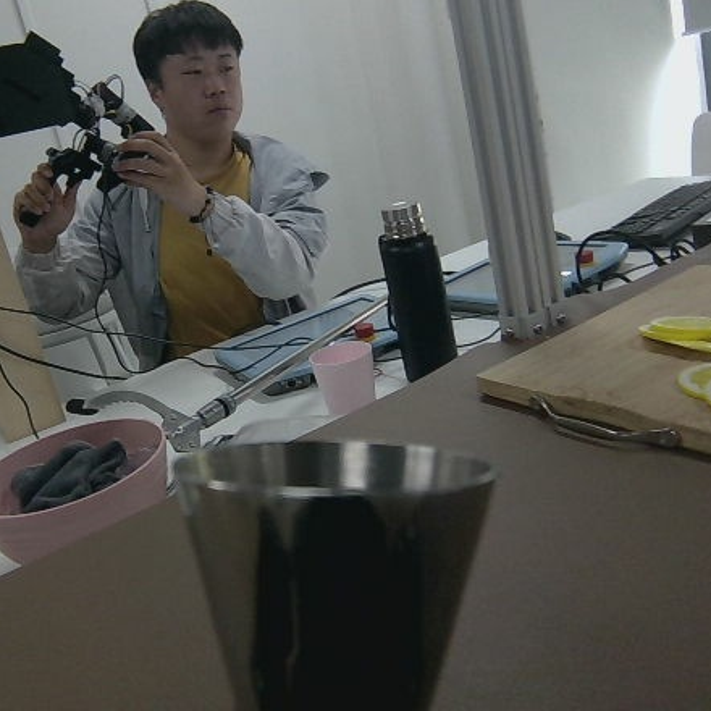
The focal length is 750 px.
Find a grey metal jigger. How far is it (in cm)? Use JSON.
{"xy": [344, 631], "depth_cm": 19.7}
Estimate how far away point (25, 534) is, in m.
0.64
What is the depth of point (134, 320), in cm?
154.6
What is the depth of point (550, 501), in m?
0.47
